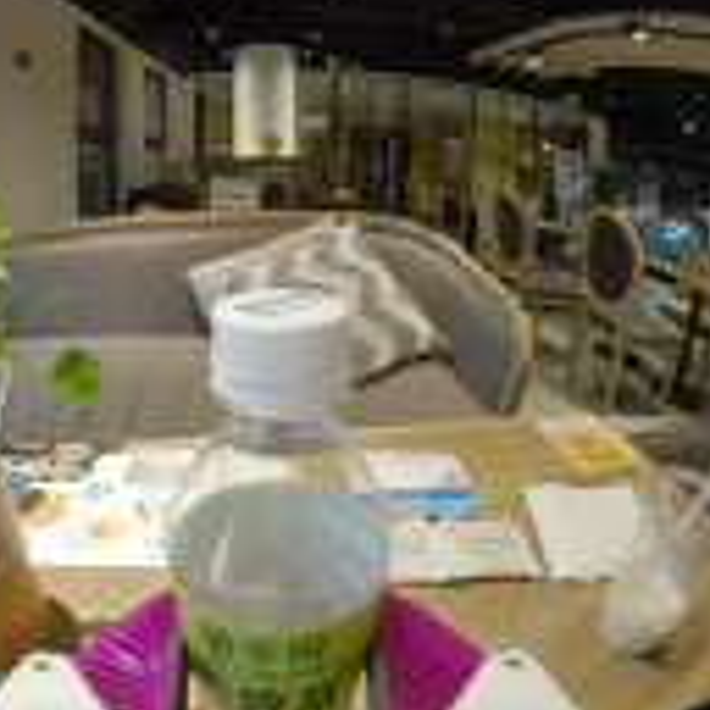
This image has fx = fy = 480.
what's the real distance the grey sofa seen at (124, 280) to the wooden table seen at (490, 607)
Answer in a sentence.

The real-world distance between the grey sofa seen at (124, 280) and the wooden table seen at (490, 607) is approximately 1.24 metres.

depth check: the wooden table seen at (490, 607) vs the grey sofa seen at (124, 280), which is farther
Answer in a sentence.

Of the wooden table seen at (490, 607) and the grey sofa seen at (124, 280), the camera is farther from the grey sofa.

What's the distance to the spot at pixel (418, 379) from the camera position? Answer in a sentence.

In this image, the depth of the spot at pixel (418, 379) is roughly 1.12 metres.

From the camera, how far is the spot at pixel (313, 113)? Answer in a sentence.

From where the picture was taken, the spot at pixel (313, 113) is about 5.51 metres away.

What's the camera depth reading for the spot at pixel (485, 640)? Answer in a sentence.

The spot at pixel (485, 640) has a depth from the camera of 0.26 metres.

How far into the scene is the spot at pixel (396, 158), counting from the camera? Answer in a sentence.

The camera is separated from the spot at pixel (396, 158) by 5.87 metres.

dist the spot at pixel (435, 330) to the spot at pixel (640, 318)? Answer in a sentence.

Between the spot at pixel (435, 330) and the spot at pixel (640, 318), the distance is 1.76 metres.

